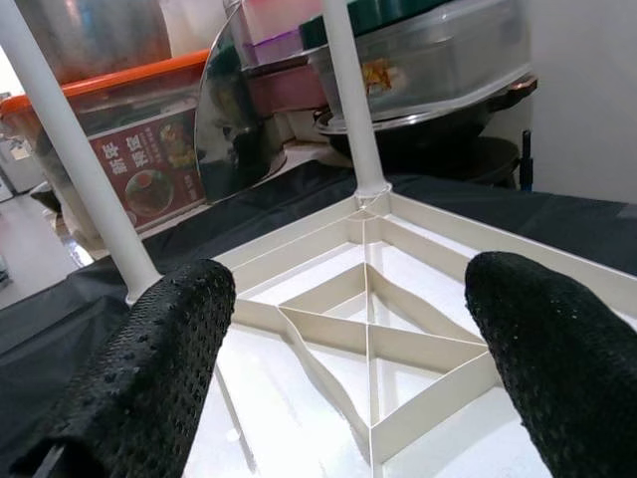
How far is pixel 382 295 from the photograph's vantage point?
390mm

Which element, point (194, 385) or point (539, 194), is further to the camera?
point (539, 194)

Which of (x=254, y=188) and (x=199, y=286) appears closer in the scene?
(x=199, y=286)

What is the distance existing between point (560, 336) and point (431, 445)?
222 mm

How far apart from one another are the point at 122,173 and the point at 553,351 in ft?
2.76

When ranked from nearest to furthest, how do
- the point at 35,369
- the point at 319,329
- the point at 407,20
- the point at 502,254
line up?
the point at 502,254 → the point at 319,329 → the point at 35,369 → the point at 407,20

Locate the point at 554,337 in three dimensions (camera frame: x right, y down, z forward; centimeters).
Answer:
(4.1, 1.7, 7.0)

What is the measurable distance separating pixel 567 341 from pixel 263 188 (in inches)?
31.76

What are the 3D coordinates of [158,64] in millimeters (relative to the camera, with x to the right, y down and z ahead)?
(-308, -333, 775)

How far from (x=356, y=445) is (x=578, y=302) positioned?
0.23 m

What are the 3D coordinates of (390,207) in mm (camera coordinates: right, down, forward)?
(99, -41, 562)

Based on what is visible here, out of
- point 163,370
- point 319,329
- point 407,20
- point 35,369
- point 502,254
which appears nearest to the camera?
point 163,370

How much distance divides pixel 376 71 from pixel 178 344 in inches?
29.89

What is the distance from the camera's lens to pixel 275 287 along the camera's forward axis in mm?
464

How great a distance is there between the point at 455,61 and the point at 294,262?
1.468 feet

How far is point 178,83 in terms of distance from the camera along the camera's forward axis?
2.662 feet

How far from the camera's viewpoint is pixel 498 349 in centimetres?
8.8

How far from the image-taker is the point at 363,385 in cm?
30.5

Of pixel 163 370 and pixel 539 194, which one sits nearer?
pixel 163 370

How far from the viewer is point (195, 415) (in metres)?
0.07

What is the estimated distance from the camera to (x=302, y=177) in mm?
840

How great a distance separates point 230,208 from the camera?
2.604ft

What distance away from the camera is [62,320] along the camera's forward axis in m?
0.58
